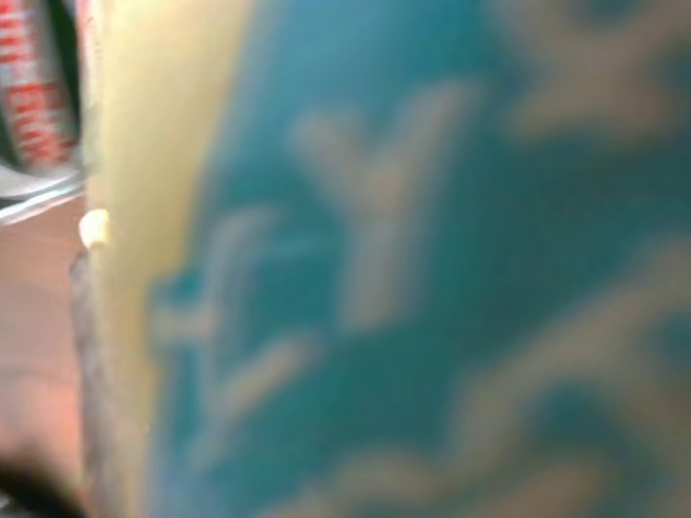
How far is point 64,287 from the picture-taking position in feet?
0.675

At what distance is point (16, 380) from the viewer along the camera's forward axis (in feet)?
1.000

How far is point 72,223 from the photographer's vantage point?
6.92 inches

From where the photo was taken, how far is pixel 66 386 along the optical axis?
0.267 meters

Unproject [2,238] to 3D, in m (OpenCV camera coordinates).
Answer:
(-0.164, -0.010, 0.209)

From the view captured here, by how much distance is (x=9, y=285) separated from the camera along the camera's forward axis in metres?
0.233

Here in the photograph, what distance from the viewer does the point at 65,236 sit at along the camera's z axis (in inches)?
7.20

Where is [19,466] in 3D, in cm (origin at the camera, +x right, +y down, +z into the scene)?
(-32.4, 20.7, 43.7)

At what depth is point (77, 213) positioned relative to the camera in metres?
0.171

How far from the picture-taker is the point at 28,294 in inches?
8.94

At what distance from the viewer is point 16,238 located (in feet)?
0.665
